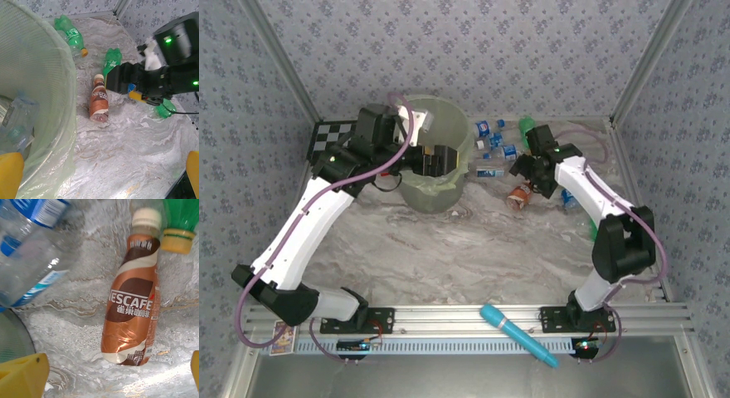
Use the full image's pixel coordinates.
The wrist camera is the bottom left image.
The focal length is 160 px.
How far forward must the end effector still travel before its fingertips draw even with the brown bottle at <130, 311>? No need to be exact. Around 7 cm
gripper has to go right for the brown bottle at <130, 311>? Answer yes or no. Yes
